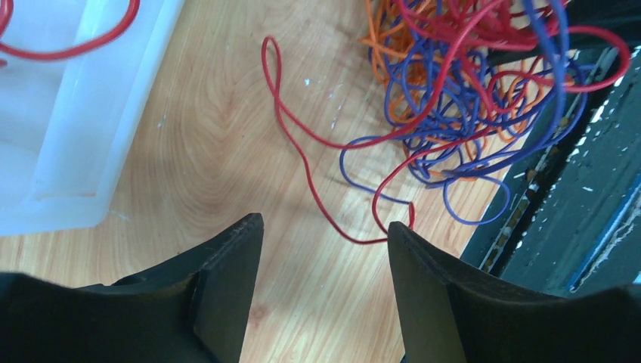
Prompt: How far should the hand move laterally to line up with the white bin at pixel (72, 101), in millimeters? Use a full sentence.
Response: The lateral shift required before the jaws line up with the white bin at pixel (72, 101) is 87 millimeters left.

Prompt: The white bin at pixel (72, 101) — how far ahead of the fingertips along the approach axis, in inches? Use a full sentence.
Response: Along where the gripper points, the separation between its tips and the white bin at pixel (72, 101) is 0.4 inches.

